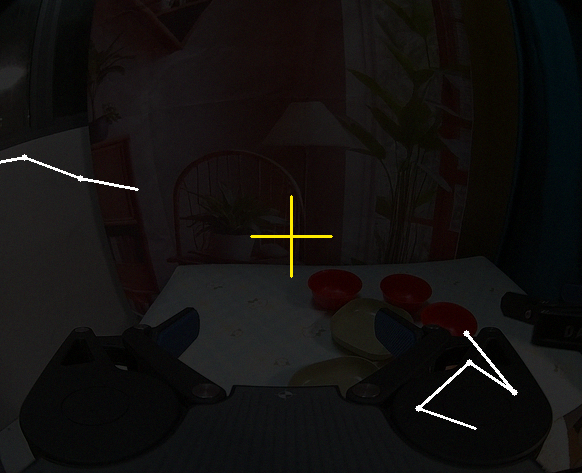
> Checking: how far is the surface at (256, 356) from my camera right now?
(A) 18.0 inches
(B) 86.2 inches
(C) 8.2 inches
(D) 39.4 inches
A
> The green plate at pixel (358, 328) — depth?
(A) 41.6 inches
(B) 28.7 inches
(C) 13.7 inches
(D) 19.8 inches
D
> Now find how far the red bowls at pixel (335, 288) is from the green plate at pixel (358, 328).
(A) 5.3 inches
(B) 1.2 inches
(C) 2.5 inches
A
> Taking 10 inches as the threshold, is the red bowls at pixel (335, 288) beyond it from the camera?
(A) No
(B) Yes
B
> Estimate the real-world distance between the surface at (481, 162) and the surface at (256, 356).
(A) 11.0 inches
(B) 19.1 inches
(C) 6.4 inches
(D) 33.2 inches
D
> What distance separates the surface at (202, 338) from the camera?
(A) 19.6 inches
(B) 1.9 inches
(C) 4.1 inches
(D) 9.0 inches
A
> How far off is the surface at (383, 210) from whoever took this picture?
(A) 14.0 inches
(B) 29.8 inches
B
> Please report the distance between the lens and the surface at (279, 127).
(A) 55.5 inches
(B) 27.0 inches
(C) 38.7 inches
B
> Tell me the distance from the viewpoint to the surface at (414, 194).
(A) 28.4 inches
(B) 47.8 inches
A
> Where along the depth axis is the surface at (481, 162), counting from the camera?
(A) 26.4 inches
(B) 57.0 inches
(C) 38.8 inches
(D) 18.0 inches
A
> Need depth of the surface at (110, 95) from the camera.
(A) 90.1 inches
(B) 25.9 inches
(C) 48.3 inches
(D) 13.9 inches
B
